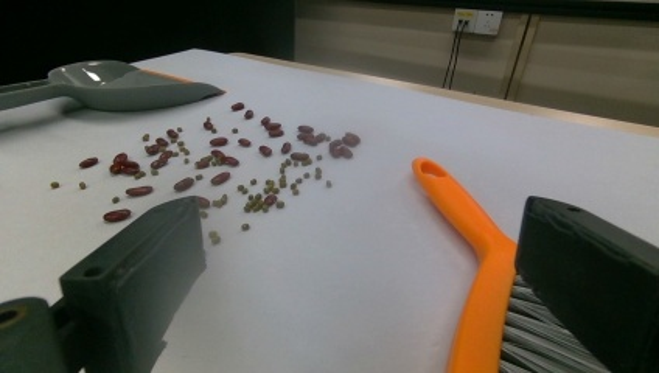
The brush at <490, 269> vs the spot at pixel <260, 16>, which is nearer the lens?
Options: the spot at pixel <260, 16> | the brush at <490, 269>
the brush at <490, 269>

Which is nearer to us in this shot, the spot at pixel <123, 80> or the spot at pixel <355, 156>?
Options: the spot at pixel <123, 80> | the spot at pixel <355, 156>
the spot at pixel <355, 156>

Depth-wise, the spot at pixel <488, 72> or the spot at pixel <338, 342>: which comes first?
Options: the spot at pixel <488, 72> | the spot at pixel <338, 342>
the spot at pixel <338, 342>

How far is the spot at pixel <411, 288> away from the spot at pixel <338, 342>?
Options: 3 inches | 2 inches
2 inches

